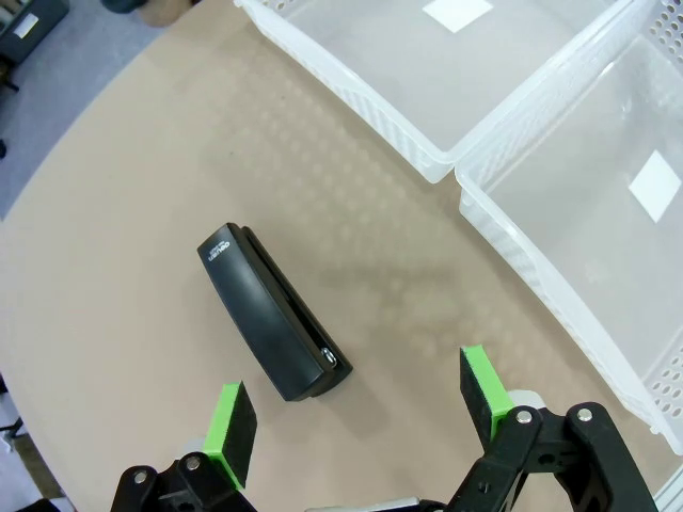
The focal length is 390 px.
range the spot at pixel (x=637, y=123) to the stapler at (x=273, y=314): 30.2 centimeters
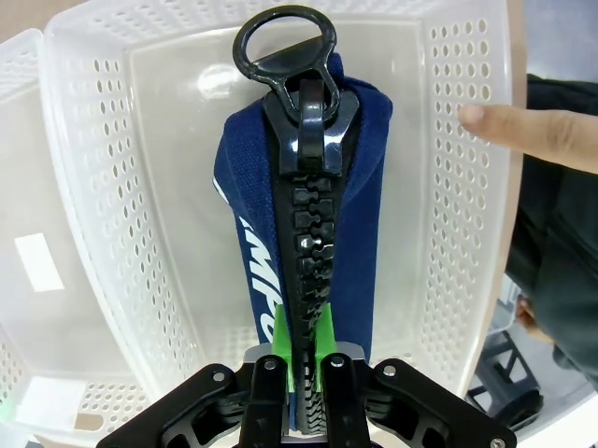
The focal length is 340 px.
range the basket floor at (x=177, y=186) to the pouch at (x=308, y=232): 12.9 centimeters
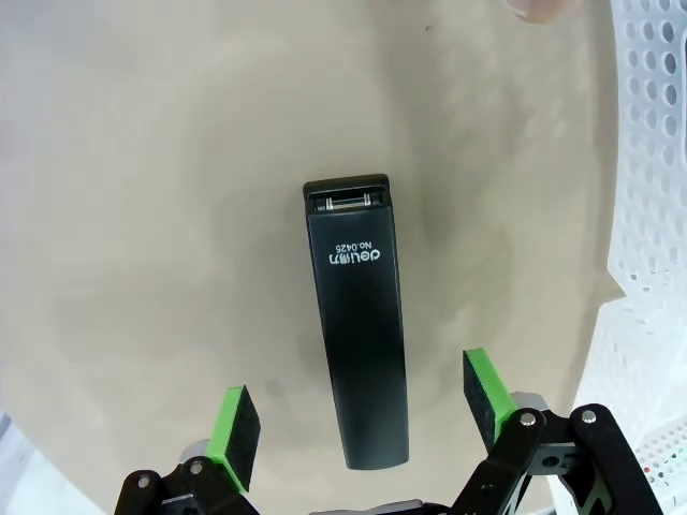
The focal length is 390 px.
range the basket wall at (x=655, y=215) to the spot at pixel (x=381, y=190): 11.2 centimeters
